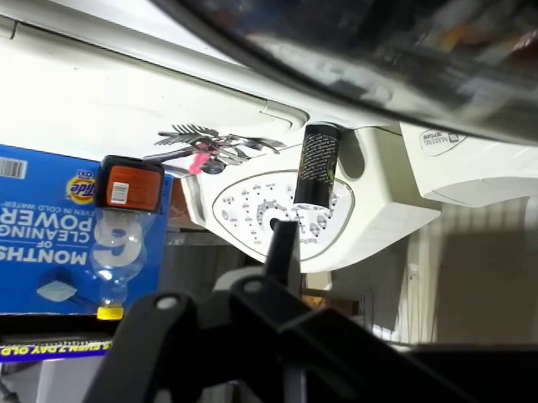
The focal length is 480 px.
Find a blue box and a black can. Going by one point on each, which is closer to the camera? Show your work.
Blue box: pixel (19, 273), depth ≈ 70.6 cm
Black can: pixel (321, 143), depth ≈ 52.4 cm
Depths: 52.4 < 70.6
Closer to the camera: black can
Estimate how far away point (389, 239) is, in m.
0.602
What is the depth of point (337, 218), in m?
0.603
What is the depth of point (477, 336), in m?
0.806
